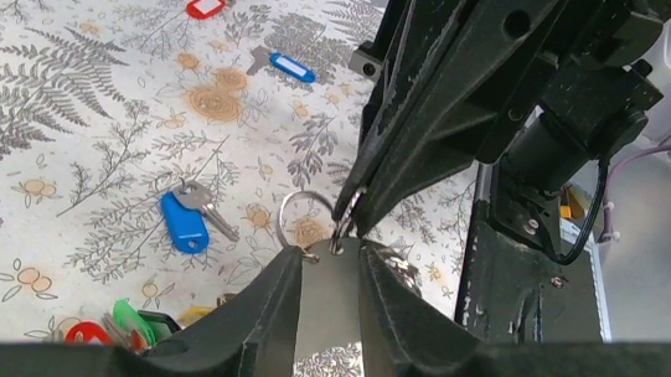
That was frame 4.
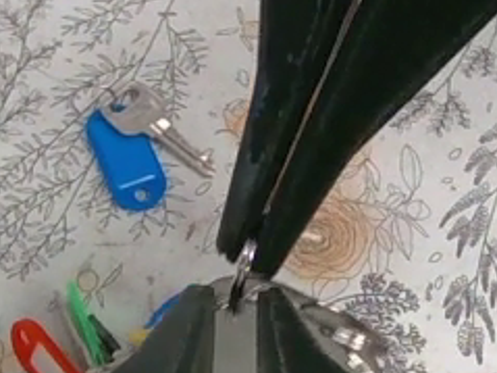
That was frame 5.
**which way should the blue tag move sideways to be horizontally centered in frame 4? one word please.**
Right

